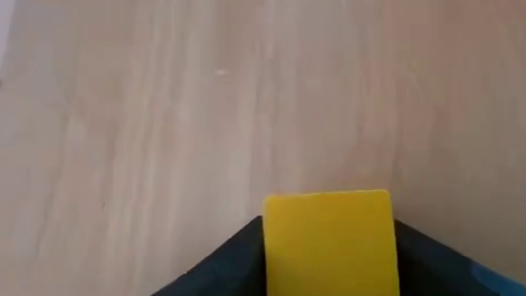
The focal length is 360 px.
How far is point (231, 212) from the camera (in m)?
0.115
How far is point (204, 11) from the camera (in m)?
0.128
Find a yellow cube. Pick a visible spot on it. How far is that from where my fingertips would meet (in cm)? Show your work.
Where the fingertips would meet: pixel (321, 237), depth ≈ 11.0 cm
Yellow cube: pixel (331, 257), depth ≈ 8.2 cm
Ahead = object depth - fingertip depth = 8.2 - 11.0 = -2.8 cm
Right of the fingertips ≈ 0.0 cm
Down from the fingertips ≈ 0.0 cm
Total distance = sqrt(ahead^2 + right^2 + down^2) = sqrt((-2.8)^2 + 0.0^2 + 0.0^2) = 2.8 cm
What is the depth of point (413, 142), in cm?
11.6
